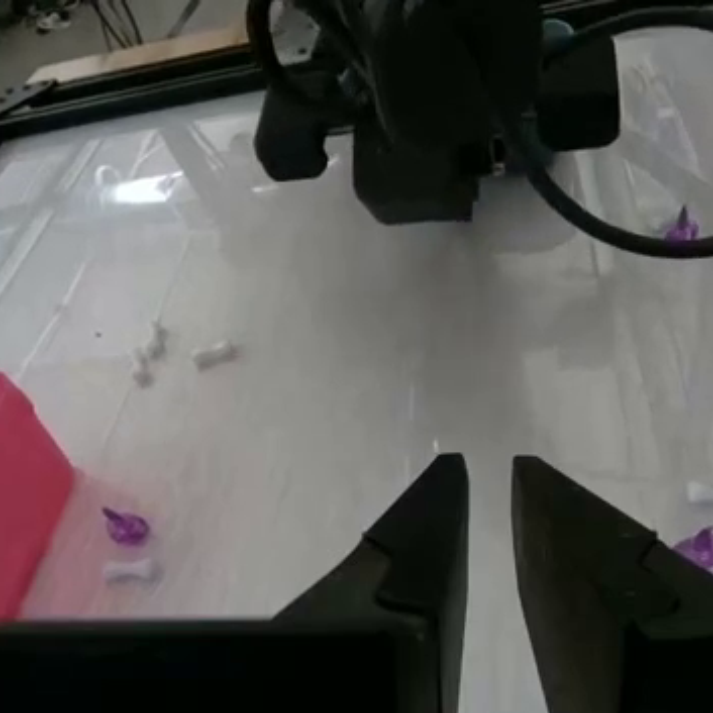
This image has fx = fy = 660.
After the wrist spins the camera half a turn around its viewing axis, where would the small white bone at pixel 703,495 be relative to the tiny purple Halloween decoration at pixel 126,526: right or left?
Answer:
Left.
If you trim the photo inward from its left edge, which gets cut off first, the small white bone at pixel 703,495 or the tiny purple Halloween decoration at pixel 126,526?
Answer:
The tiny purple Halloween decoration.
